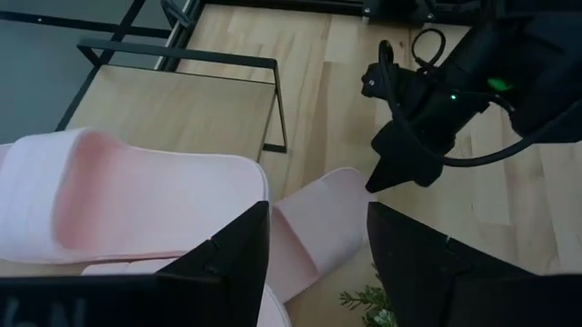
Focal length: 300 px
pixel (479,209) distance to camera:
38 centimetres.
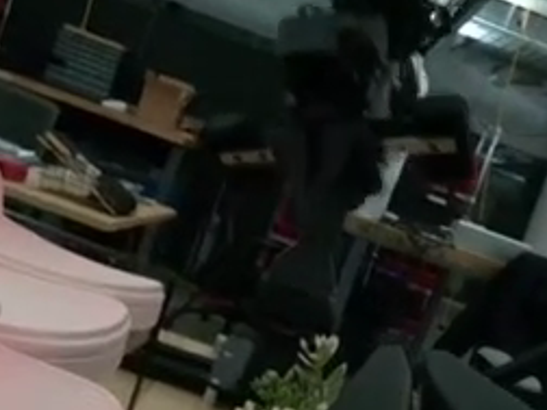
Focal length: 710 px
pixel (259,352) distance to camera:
77 centimetres.
